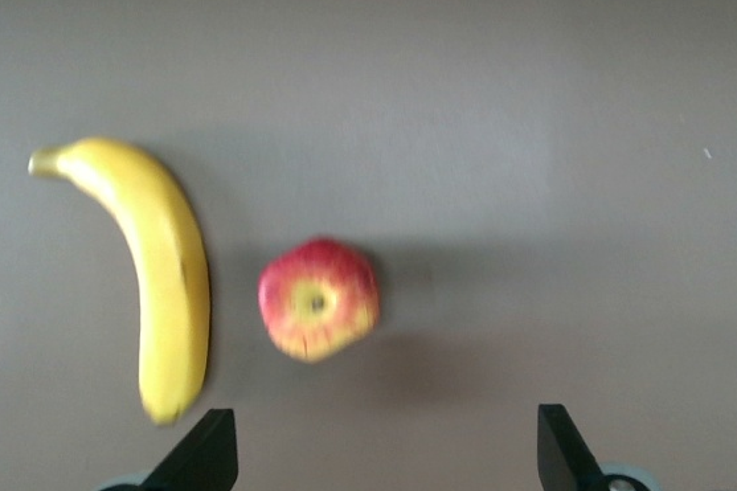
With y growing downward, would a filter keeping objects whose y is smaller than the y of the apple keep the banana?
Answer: yes
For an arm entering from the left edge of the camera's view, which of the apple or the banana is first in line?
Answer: the banana
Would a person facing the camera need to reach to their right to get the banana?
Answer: yes
